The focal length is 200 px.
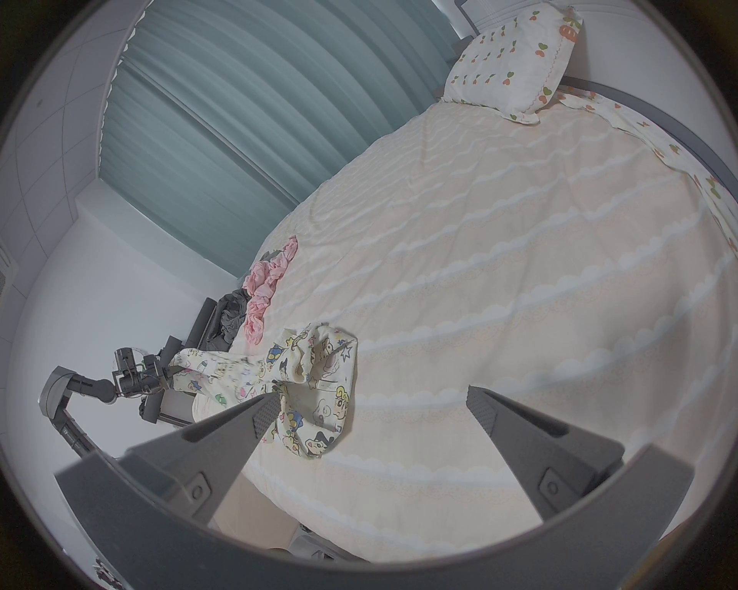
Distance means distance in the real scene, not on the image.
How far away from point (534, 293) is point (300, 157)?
164.0cm

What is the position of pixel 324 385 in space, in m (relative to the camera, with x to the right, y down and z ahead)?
(-0.069, 0.139, 0.289)

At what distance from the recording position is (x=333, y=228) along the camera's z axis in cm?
59.4

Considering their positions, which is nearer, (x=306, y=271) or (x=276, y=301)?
(x=306, y=271)

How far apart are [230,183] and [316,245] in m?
1.555

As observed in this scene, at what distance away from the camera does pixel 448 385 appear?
0.599 ft

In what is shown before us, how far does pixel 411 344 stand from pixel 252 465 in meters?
0.414

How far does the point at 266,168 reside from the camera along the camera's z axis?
4.315 feet

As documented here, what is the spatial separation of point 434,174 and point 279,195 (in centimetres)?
156.0

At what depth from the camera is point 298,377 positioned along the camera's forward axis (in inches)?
11.04

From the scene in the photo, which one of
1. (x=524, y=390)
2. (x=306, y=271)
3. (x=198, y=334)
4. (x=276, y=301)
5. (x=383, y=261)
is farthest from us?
(x=198, y=334)

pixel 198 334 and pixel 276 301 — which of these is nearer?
pixel 276 301

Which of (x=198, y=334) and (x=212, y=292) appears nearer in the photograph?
(x=198, y=334)

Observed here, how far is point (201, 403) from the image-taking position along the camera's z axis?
0.697m

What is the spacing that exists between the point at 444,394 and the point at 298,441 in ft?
0.682

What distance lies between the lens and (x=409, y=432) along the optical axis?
181mm

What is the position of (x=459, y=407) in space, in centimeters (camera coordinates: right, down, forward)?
(8.7, 10.6, 16.5)

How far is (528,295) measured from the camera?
0.551ft

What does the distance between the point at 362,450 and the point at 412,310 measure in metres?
0.184

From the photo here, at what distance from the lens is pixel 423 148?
50.2cm

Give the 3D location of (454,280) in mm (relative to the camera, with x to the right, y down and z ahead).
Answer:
(108, -19, 236)

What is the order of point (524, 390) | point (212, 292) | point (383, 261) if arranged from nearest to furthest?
point (524, 390)
point (383, 261)
point (212, 292)

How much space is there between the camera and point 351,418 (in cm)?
23.2
